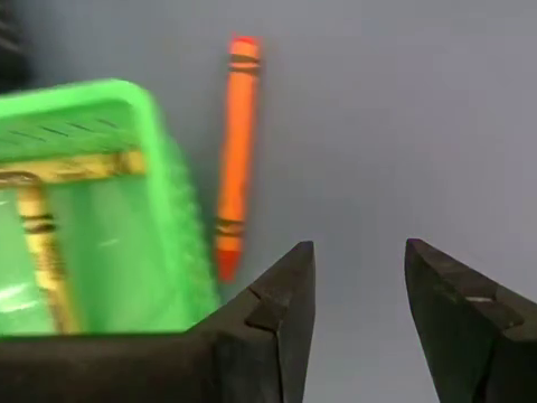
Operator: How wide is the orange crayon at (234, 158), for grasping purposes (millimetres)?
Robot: Around 12 millimetres
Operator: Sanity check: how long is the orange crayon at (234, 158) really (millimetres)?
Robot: Around 95 millimetres
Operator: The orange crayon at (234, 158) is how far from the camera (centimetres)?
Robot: Around 14.0 centimetres
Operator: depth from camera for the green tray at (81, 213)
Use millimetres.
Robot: Around 141 millimetres
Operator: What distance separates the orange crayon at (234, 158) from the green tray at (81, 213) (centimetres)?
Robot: Around 6.4 centimetres
